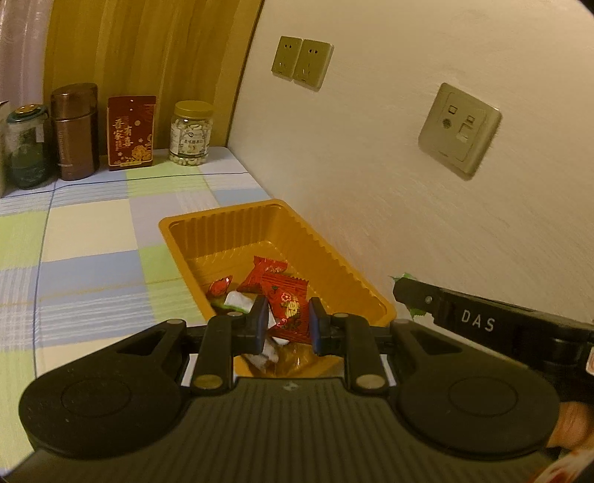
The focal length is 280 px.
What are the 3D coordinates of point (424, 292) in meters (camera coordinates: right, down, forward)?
(0.091, 0.039, 0.169)

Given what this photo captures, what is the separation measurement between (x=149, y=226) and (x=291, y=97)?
0.356 meters

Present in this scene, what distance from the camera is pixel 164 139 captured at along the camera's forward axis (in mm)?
633

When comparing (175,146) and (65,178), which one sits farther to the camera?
(175,146)

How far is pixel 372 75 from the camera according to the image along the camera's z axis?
344 mm

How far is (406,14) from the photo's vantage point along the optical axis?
266 mm

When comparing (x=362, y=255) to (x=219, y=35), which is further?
(x=219, y=35)

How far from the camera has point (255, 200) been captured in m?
0.575

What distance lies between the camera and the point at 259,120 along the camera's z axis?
1.983 ft

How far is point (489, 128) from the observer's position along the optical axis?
22.8 cm

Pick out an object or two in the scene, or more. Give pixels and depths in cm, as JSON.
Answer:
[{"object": "red snack packet", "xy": [289, 307], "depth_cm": 15.2}, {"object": "orange tray", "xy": [223, 219], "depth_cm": 40.7}, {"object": "red box", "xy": [131, 132], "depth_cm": 49.2}, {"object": "checked tablecloth", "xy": [93, 242], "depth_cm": 36.3}, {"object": "brown canister", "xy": [74, 130], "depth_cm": 40.5}]

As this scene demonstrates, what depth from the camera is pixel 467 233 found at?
0.910ft

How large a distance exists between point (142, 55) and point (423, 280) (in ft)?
2.289

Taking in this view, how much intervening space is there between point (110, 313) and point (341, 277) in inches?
12.38

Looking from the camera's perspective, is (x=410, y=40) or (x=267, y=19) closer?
(x=410, y=40)

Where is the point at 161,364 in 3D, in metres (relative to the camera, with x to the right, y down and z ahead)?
(-0.035, 0.036, 0.065)

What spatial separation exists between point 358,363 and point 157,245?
40.1 centimetres

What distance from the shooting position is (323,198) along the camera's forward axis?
0.472m
